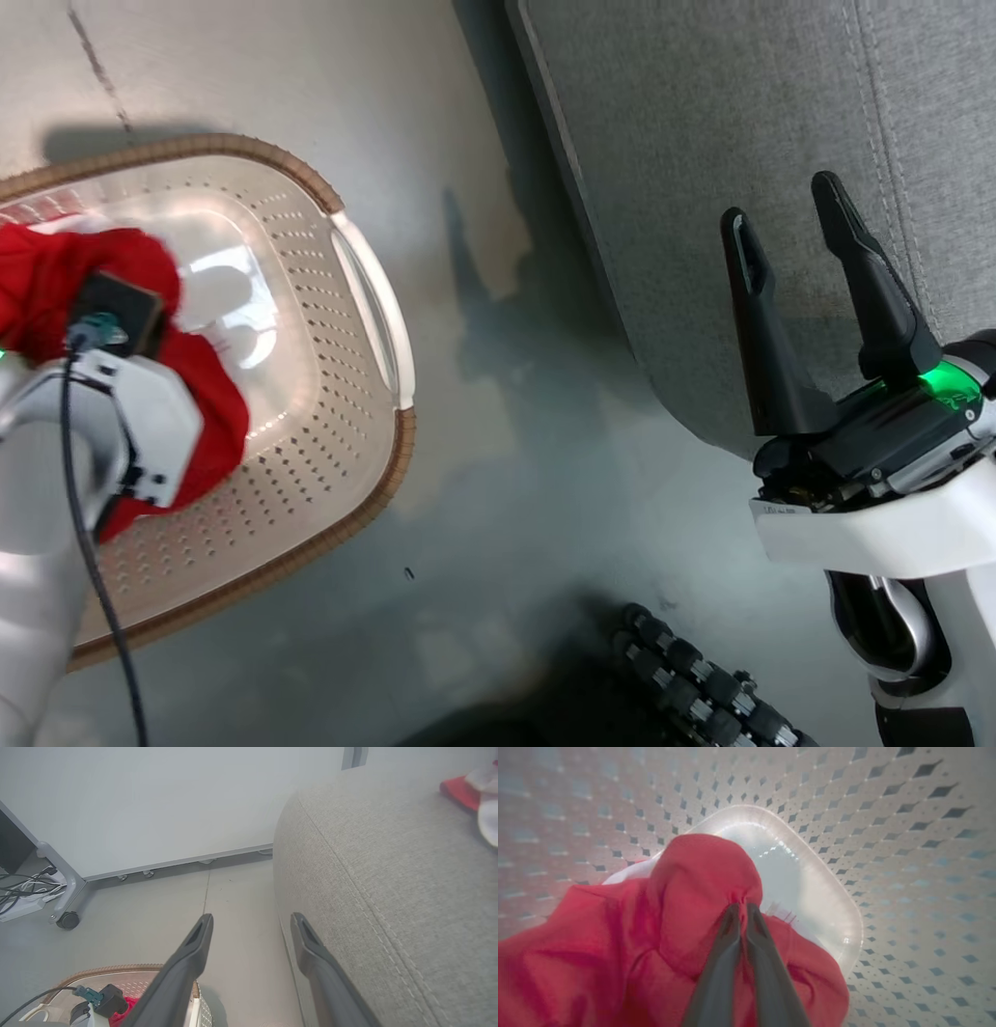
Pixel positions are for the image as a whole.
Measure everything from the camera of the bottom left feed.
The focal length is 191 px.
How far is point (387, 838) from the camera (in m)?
0.155
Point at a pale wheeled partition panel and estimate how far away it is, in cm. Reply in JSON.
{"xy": [155, 805], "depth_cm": 55.4}
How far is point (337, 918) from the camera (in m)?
0.156
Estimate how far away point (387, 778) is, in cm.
22.0
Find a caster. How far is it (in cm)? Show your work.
Location: (68, 920)
Edge pixels: (63, 928), (75, 912)
Apparent size = √((75 − 63)² + (928 − 912)²) = 20 px
Real size ≈ 6.4 cm
Distance from the camera = focal length × real size ÷ apparent size = 191 × 6.4 ÷ 20 = 61.1 cm
